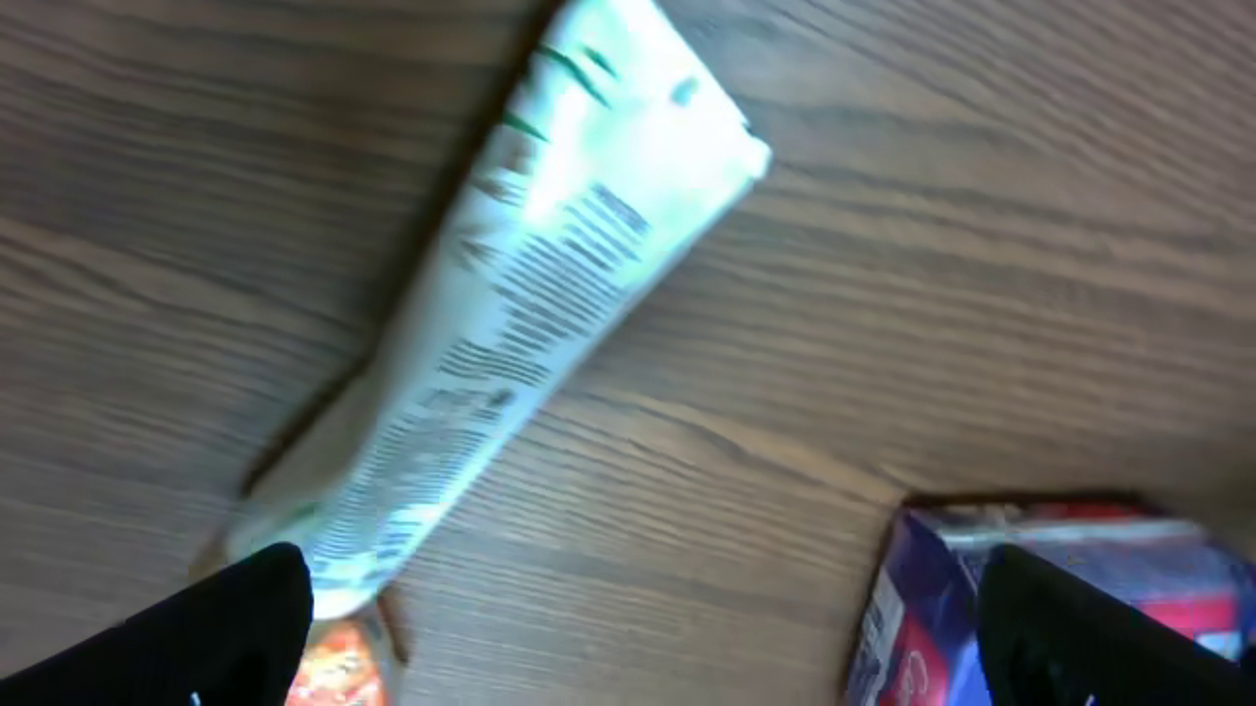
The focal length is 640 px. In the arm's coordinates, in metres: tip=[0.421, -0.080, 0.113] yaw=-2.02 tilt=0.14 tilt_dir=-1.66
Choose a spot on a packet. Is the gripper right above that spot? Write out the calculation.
Packet: pixel (621, 157)
Spot straight below the gripper: (585, 344)
Offset right in the image ≈ 0.008 m
Offset up in the image ≈ 0.052 m
Image right, in the arm's axes = (cos(yaw), sin(yaw)) = (cos(-2.02), sin(-2.02)) = (-0.434, -0.901)
Image up, in the arm's axes = (-sin(yaw), cos(yaw)) = (0.901, -0.434)
Move = offset right × image right + offset up × image up = 0.008 × (-0.434, -0.901) + 0.052 × (0.901, -0.434) = (0.043, -0.030) m
New position = tip + move = (0.421, -0.080) + (0.043, -0.030) = (0.464, -0.110) m
Distance to move = √(0.043² + (-0.030)²) = 0.052 m
Lined up (within 0.02 m)? 0.052 ≥ 0.02, so no
